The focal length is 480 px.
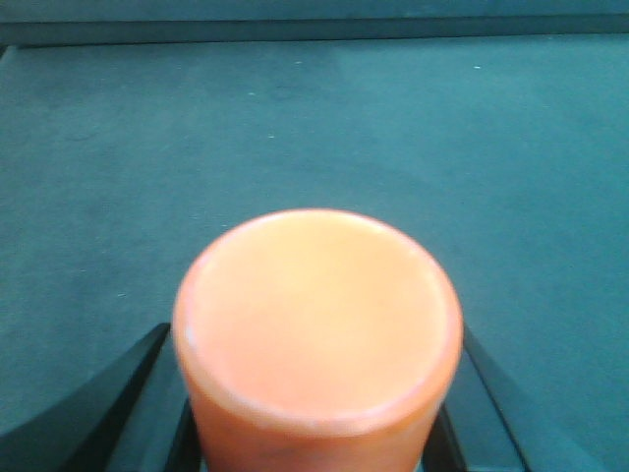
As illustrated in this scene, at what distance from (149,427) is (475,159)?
63.2cm

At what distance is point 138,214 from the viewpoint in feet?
1.832

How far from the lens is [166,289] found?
0.484 meters

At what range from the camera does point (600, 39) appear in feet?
2.955

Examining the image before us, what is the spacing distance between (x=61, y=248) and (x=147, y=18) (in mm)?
438

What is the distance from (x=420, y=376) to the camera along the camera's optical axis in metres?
0.072

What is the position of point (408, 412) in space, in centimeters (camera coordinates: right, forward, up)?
(1.5, 6.9, -2.8)

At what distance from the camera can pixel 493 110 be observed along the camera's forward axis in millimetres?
738

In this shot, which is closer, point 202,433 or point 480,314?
point 202,433

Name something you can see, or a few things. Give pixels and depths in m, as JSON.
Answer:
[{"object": "plain orange cylinder", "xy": [316, 315], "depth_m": 0.081}]

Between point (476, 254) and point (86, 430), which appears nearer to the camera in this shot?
point (86, 430)

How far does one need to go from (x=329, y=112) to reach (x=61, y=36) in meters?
0.453

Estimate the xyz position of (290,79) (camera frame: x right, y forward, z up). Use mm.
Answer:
(-22, 779, 215)

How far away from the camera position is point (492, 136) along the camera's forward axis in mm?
692

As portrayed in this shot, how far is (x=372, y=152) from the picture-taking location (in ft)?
2.152

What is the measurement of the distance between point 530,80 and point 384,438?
0.852 meters

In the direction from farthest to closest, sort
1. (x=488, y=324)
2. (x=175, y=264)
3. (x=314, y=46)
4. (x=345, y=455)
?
(x=314, y=46) > (x=175, y=264) > (x=488, y=324) > (x=345, y=455)

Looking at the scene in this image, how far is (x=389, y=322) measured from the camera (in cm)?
8.0
